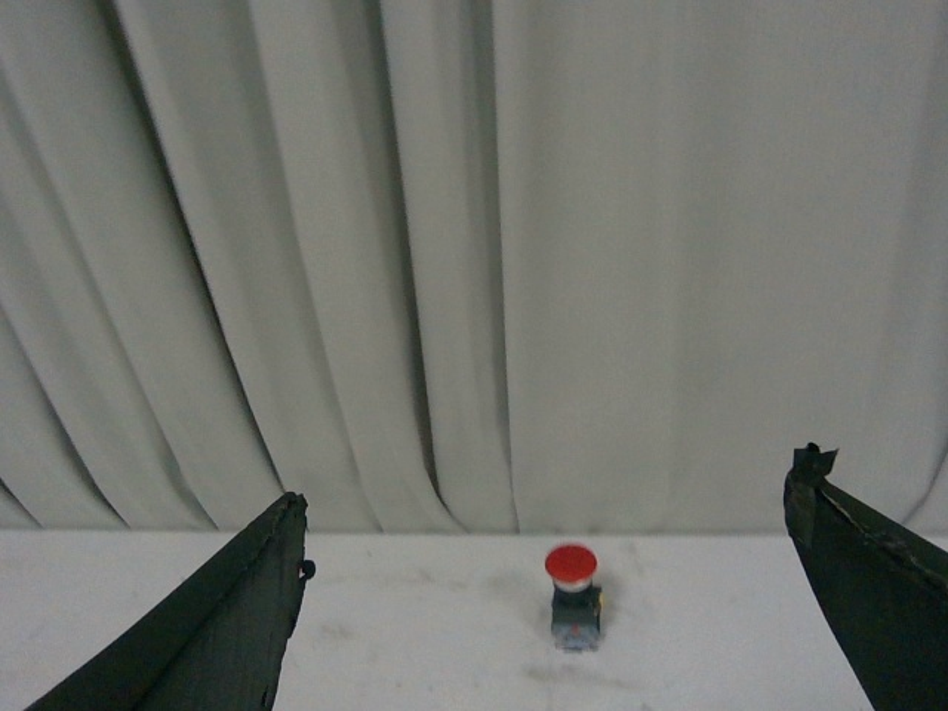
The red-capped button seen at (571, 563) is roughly 4 cm across.
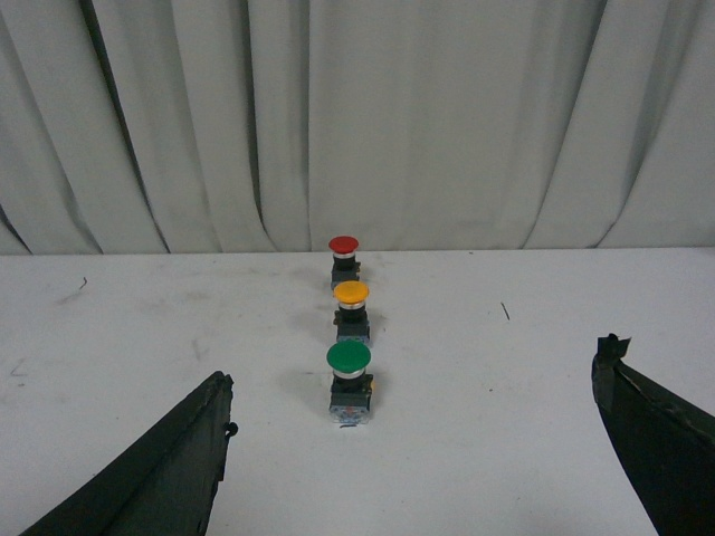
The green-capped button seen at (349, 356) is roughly 4 cm across.
